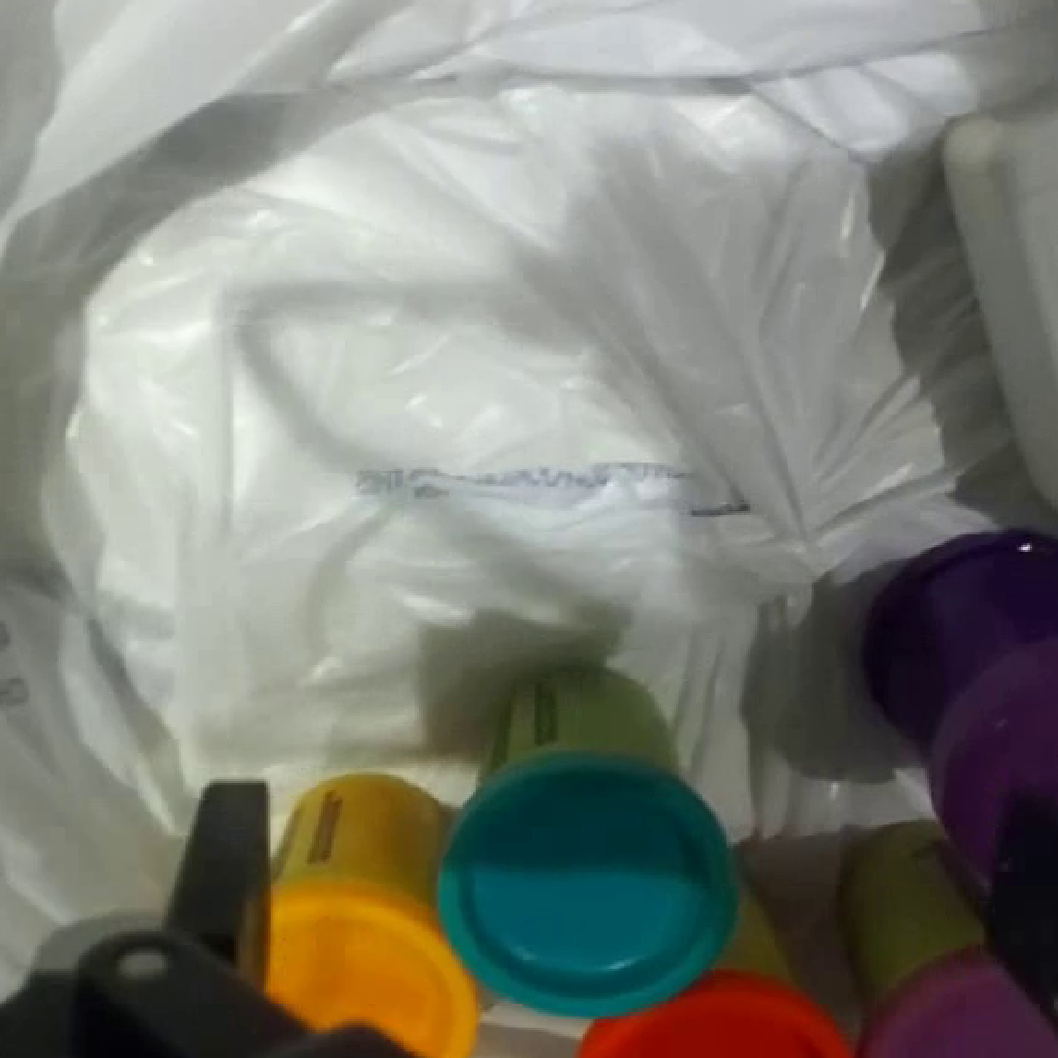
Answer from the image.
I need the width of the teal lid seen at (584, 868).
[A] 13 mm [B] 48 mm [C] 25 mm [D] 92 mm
B
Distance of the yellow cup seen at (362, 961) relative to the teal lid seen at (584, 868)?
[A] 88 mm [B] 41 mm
B
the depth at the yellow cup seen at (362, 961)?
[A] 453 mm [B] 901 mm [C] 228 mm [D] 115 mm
C
